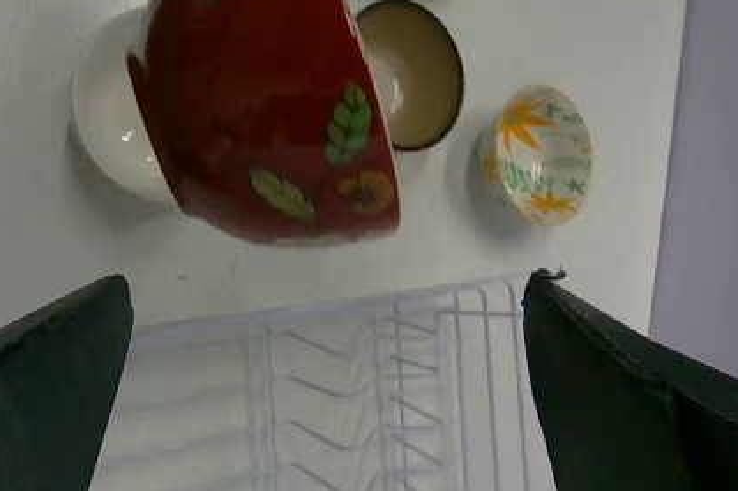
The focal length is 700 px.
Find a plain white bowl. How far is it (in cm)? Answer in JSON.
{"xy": [108, 124], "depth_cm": 44.3}
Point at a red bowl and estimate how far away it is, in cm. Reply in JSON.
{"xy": [253, 80], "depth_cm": 18.6}
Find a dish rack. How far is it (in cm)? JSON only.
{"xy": [331, 468], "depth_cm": 52.0}
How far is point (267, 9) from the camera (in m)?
0.18
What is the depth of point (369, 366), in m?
0.54
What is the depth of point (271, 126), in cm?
18.9
